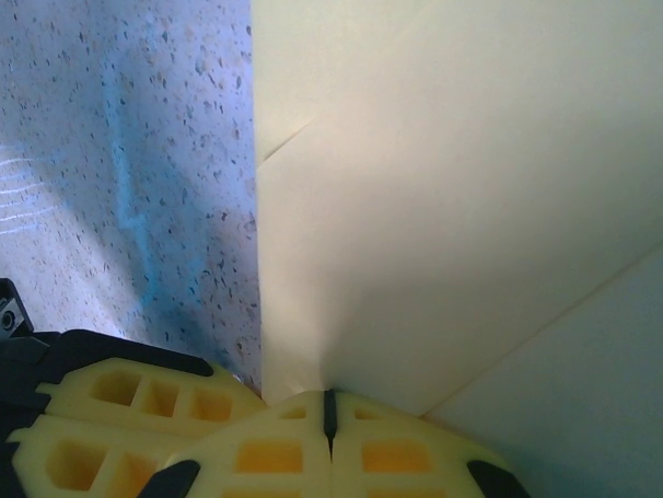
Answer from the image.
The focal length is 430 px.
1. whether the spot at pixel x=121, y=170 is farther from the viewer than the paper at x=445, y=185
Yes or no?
Yes
